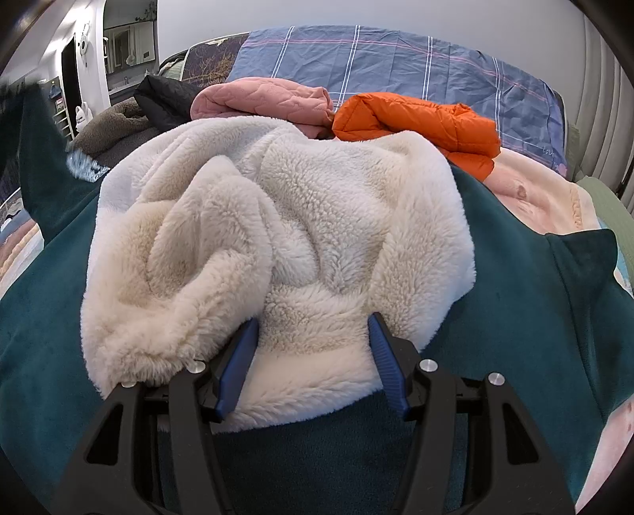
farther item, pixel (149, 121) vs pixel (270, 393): pixel (149, 121)
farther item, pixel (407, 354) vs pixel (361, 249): pixel (361, 249)
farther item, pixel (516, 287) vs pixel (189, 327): pixel (516, 287)
